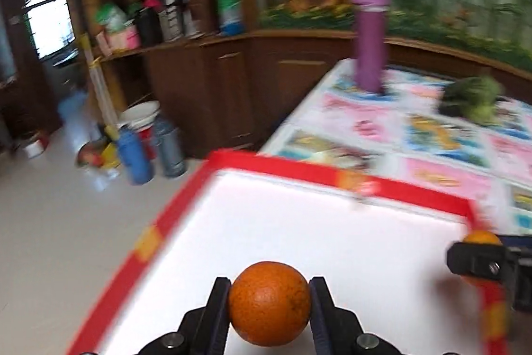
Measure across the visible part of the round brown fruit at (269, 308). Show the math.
True size ≈ 3.3 cm
Endpoints: (269, 261), (269, 346)
Size in the image = 346 − 261 = 85 px
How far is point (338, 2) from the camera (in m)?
1.014
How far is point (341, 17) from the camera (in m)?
1.065
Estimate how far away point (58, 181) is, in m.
1.763
